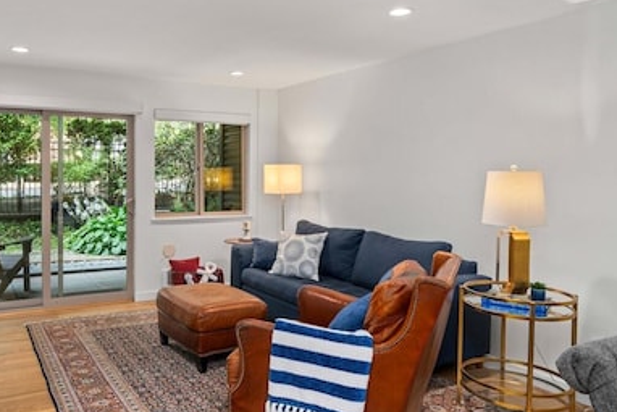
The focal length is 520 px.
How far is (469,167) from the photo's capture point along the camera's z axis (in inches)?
162

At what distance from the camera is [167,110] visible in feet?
17.7

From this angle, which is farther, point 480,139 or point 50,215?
point 50,215

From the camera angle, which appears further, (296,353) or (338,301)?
(338,301)

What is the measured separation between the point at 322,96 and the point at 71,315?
10.8 ft

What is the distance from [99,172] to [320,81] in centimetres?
249

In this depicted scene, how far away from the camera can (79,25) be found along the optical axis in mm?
3303

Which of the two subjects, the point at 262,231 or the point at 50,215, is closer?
the point at 50,215

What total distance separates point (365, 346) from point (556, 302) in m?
1.32

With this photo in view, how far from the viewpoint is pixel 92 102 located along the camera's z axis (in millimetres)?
4902

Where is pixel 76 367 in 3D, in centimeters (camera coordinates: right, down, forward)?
(-159, 111, 344)

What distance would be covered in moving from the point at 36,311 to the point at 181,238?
5.37 ft

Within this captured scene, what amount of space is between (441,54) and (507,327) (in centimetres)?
207

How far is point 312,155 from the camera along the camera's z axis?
223 inches

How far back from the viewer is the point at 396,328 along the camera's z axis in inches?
87.9

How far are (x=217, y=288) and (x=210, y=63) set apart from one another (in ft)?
6.66

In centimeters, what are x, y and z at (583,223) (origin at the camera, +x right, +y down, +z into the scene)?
(161, 10, 345)

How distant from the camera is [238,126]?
608cm

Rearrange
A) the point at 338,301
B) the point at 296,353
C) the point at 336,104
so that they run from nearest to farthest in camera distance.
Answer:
the point at 296,353 → the point at 338,301 → the point at 336,104

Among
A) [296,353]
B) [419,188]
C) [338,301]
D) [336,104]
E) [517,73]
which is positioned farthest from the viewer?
[336,104]

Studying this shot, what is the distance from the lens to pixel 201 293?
12.6ft

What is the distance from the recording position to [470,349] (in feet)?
12.2

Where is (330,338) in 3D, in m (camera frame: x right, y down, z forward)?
(0.08, 0.54, 2.21)
